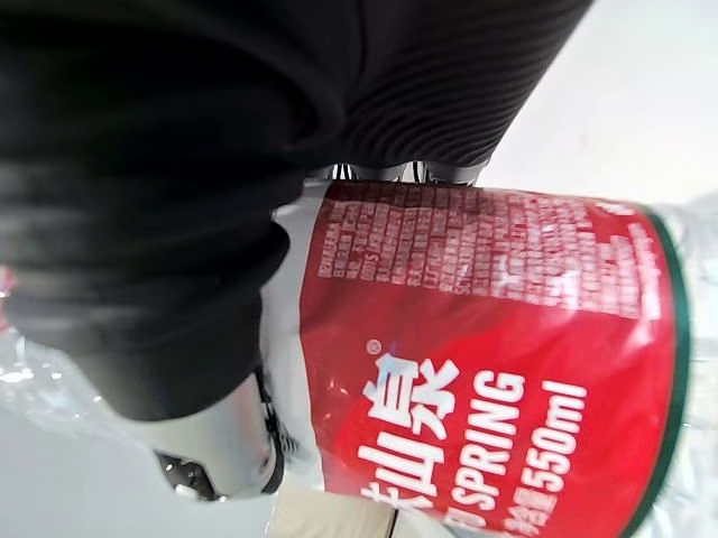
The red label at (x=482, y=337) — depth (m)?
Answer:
Depth: 0.066 m.
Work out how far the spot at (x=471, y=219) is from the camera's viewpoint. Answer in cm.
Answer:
Looks like 7.6 cm.
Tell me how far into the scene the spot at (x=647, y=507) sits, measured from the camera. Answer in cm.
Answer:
Roughly 6.4 cm.
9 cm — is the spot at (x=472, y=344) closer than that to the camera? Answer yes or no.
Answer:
yes
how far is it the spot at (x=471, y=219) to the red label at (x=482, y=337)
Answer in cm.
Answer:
About 2.7 cm.
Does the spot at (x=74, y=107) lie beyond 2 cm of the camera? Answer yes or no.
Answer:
yes
